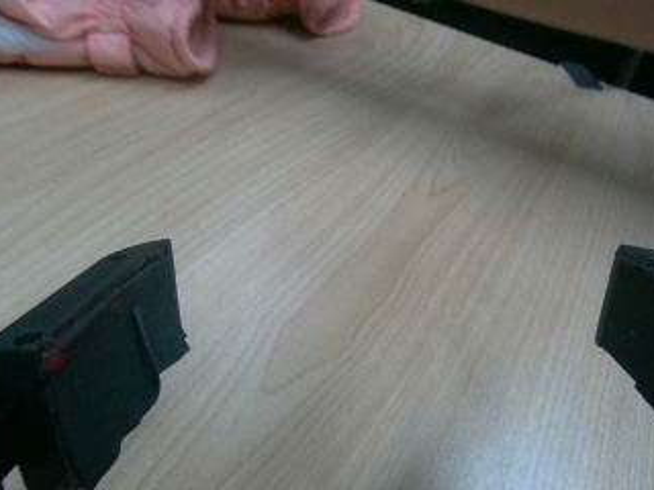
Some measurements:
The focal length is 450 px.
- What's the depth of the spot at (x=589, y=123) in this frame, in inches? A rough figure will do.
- Approximately 12 inches
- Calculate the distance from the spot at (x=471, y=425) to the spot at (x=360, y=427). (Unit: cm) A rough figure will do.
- Approximately 4 centimeters
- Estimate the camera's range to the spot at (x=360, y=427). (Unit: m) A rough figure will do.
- Approximately 0.13 meters
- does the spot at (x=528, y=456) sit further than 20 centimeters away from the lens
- No
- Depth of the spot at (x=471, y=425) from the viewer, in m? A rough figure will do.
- Approximately 0.14 meters
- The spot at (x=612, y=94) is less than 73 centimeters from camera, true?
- Yes
